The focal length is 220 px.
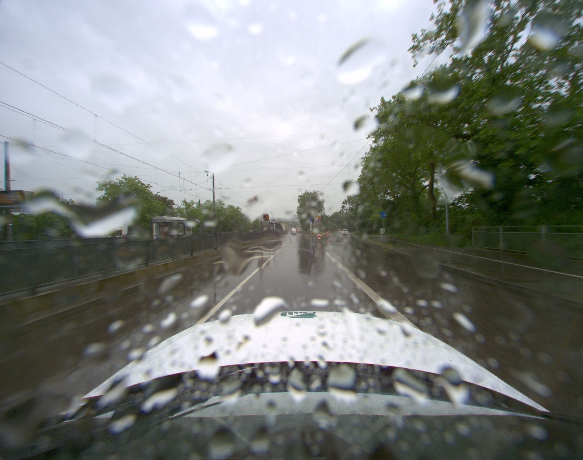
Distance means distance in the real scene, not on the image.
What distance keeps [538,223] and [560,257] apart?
6.57 feet

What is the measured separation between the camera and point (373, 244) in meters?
19.9

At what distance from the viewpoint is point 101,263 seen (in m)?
5.22

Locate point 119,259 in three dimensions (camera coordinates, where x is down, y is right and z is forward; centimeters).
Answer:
(81, -466, 578)

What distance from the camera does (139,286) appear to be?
574 centimetres

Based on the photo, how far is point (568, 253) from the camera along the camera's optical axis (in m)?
8.47

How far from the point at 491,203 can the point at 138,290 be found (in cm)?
1726

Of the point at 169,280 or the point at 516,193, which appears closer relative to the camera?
the point at 169,280

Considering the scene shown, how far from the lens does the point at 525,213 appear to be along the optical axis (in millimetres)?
10664

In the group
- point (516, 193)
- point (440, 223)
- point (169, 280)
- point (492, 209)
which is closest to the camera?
point (169, 280)

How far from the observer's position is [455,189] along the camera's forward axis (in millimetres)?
23313

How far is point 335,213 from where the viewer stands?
95.2 ft

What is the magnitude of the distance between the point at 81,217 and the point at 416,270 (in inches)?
1659

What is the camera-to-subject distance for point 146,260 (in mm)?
6835

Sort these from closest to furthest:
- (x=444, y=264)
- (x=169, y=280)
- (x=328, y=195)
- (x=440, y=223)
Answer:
(x=169, y=280) < (x=444, y=264) < (x=440, y=223) < (x=328, y=195)

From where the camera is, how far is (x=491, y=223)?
13033 mm

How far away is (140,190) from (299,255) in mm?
29610

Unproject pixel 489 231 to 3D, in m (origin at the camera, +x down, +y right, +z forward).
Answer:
(0.19, 11.66, 13.15)

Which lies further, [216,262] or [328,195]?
[328,195]

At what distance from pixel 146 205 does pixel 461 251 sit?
4602 cm

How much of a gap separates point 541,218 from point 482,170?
3.29 meters

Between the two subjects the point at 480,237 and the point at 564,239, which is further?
the point at 480,237

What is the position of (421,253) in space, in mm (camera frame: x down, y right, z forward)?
(1319, 6922, 12009)
